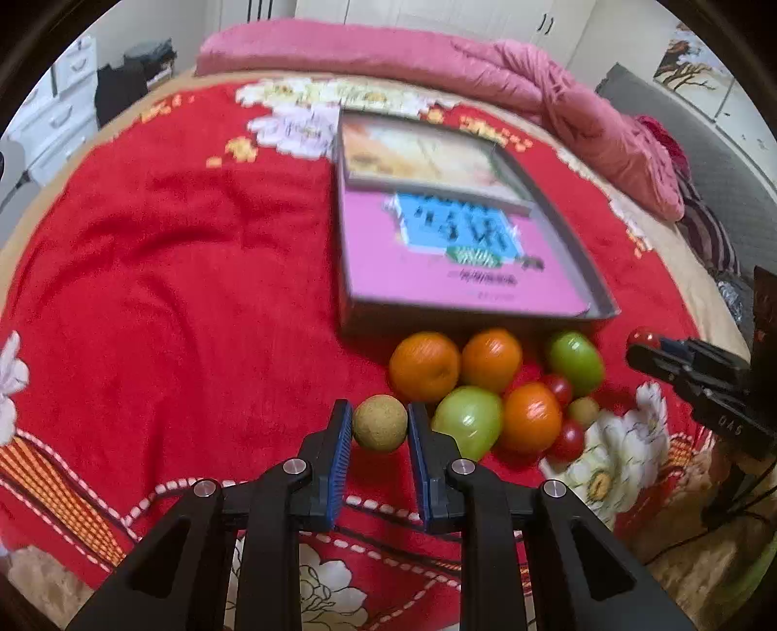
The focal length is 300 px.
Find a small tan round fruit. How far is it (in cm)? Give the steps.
Pixel: (380, 423)
Edges: (378, 451), (381, 394)
Size in the image = √((381 - 378)² + (451 - 394)²) = 57 px
Physical size ≈ 2.3 cm
Distance = focal length × physical size / size in the image = 300 × 2.3 / 57 = 12.1 cm
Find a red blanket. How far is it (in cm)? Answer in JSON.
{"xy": [170, 253], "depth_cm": 18.0}
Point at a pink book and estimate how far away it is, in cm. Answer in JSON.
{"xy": [437, 272], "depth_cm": 20.8}
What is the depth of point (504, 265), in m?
0.231
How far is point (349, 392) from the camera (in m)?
0.155
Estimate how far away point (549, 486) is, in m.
0.065
